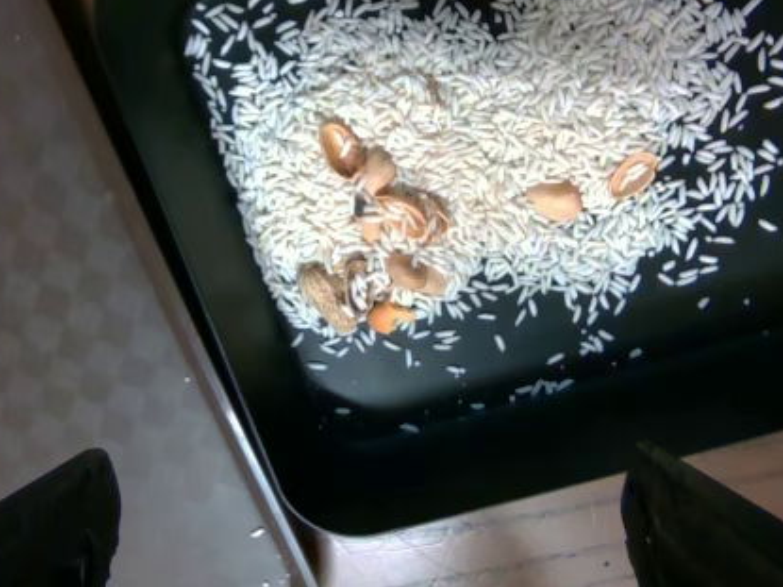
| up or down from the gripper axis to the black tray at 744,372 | down |
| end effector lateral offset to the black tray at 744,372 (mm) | right: 131 |
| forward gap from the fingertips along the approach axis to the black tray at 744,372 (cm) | 10.4 |
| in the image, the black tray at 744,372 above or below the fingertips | above |
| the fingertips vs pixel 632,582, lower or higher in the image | higher |
